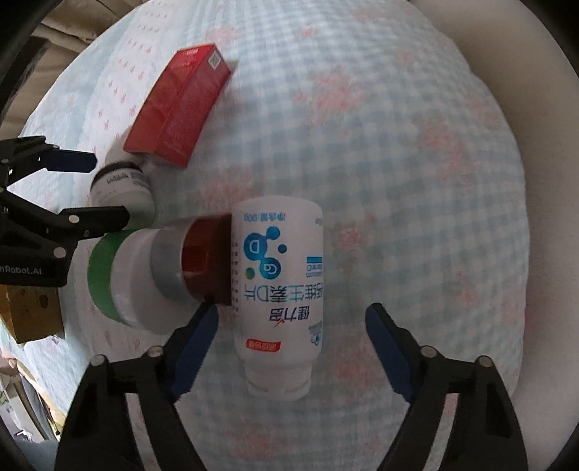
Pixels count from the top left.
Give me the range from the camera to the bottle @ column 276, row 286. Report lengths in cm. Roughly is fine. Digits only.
11

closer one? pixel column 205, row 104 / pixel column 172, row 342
pixel column 172, row 342

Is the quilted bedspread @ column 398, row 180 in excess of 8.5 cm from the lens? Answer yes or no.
yes

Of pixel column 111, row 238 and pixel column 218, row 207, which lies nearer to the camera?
pixel column 111, row 238

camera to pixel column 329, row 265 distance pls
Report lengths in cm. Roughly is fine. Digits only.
15

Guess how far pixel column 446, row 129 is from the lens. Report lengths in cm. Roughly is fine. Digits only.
14

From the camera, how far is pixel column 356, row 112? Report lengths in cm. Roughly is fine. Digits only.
15

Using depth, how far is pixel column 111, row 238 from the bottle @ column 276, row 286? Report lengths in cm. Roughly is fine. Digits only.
11

